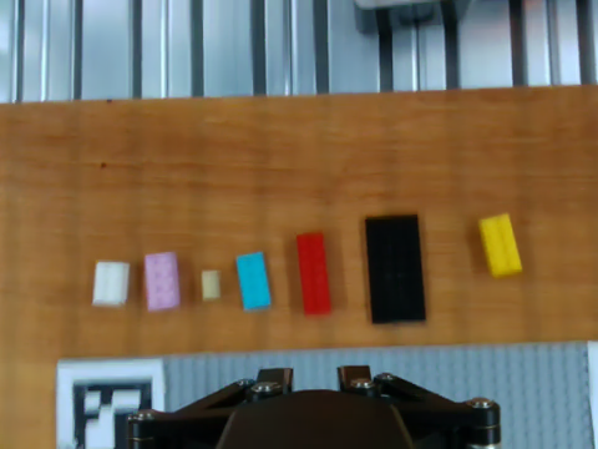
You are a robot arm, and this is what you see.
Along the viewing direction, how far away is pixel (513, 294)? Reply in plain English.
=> About 0.332 m from the camera.
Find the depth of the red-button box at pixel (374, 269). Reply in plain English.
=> This photo doesn't show any red-button box.
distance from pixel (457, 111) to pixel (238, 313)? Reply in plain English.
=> It comes to 0.184 m.
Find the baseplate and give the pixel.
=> (437, 372)
